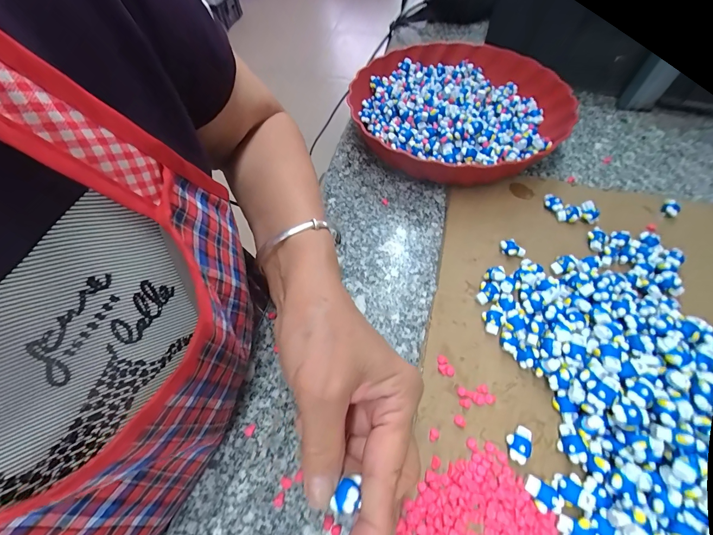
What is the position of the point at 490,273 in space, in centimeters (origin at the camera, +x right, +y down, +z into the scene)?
(11.5, 0.5, 27.0)

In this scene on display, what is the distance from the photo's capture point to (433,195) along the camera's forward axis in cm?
34.3

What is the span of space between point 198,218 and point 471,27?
735mm

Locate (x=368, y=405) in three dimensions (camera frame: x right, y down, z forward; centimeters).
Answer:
(0.6, 7.1, 16.3)

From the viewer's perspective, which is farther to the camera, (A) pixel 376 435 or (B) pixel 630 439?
(B) pixel 630 439

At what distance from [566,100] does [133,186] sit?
43.4 cm

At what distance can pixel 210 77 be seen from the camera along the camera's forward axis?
0.674 ft

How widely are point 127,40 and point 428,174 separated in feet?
0.839

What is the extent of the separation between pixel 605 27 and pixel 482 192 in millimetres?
509

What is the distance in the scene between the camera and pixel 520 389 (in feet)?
0.769

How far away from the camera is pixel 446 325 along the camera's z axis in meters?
0.264

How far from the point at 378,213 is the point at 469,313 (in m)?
0.136

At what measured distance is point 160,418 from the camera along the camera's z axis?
129 millimetres

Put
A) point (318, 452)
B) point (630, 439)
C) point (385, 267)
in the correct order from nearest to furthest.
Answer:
point (318, 452) < point (630, 439) < point (385, 267)

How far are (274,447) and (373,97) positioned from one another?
39.5 cm

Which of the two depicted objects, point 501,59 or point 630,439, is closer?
point 630,439

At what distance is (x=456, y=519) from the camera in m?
0.188

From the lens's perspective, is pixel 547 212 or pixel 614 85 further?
pixel 614 85

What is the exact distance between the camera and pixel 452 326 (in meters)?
0.263

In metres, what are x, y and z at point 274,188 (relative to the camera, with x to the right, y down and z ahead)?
(-0.064, -0.063, 0.248)

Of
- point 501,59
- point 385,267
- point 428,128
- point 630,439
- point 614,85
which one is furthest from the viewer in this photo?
point 614,85

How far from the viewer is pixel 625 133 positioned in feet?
1.293

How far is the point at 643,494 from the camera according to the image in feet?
0.613
